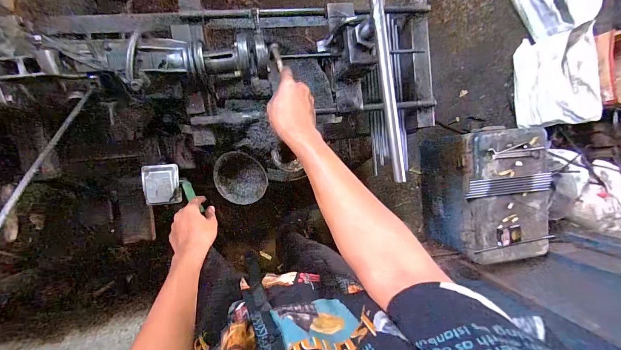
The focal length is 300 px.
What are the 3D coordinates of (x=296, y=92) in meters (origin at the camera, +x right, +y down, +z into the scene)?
(-0.022, -0.127, 0.462)

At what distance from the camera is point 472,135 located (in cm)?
111.5

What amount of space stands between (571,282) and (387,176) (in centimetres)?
86.2

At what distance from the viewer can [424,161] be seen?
1.421m

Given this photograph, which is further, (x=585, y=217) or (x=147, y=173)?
(x=585, y=217)

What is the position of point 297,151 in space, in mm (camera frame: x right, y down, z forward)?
(-19, -34, 426)

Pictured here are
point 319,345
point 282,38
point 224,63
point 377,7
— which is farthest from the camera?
point 282,38

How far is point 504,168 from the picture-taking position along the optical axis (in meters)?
1.116

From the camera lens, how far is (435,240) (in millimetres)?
1408

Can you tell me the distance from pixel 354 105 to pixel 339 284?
0.355m

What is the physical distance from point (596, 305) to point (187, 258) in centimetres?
157.8

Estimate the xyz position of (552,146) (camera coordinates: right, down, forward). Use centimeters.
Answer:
(120.2, -14.1, 151.7)

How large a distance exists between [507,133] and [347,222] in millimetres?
1024

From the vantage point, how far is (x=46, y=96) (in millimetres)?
486

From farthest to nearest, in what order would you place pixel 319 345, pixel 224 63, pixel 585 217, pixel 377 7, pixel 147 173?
pixel 585 217 → pixel 147 173 → pixel 224 63 → pixel 377 7 → pixel 319 345

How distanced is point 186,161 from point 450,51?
1.409 metres

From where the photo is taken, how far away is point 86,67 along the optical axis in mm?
480

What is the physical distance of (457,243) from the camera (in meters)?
1.228

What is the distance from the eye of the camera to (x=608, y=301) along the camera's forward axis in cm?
118.9

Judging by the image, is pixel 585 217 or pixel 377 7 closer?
pixel 377 7

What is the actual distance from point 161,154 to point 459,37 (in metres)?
1.497

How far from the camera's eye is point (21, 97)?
467mm

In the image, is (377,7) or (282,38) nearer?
(377,7)
